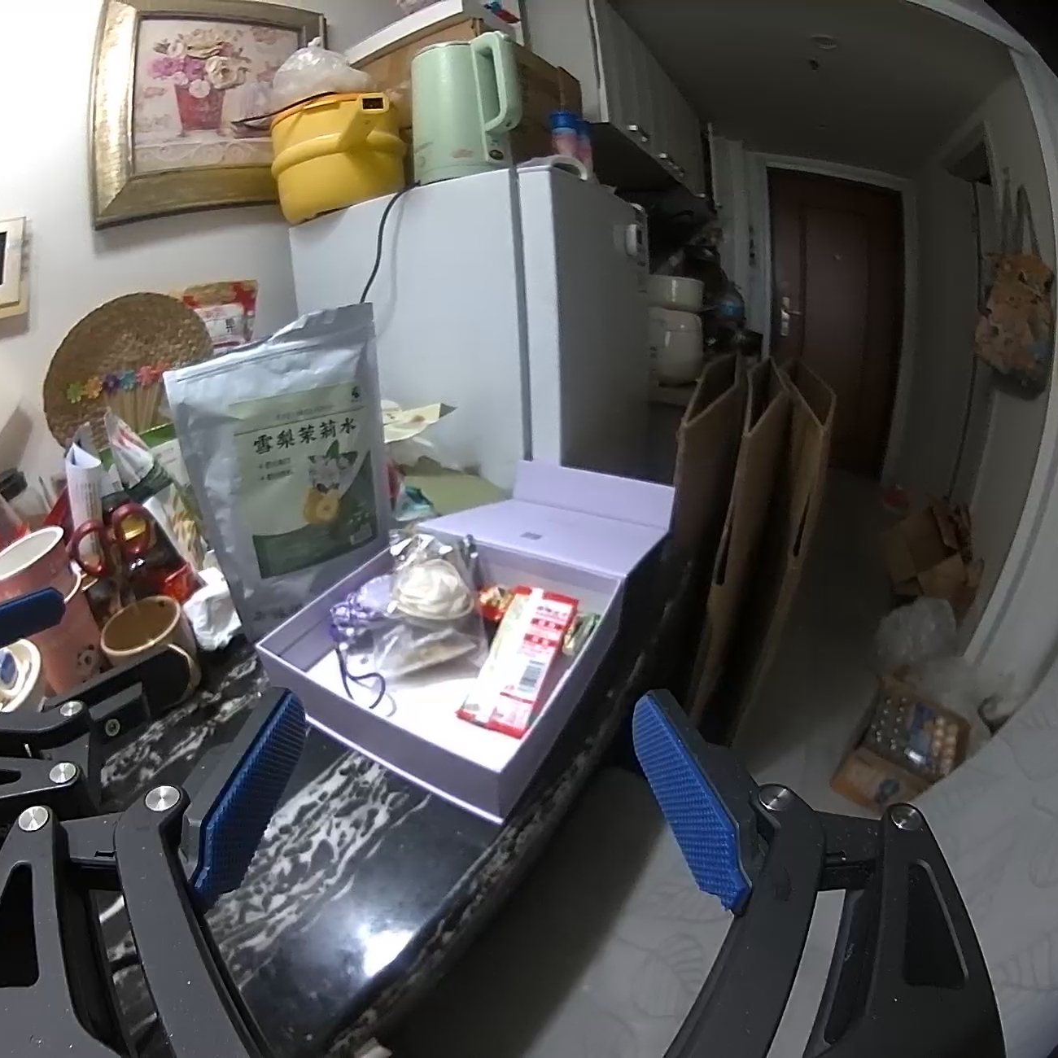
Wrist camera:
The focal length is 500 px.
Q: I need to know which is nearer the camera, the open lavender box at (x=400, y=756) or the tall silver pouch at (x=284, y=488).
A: The open lavender box.
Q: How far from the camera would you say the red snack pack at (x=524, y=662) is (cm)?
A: About 38.1 cm.
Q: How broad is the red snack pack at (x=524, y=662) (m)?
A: About 0.051 m.
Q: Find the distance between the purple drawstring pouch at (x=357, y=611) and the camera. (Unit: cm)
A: About 41.6 cm.
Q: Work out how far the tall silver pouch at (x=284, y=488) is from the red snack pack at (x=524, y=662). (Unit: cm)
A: About 24.9 cm.
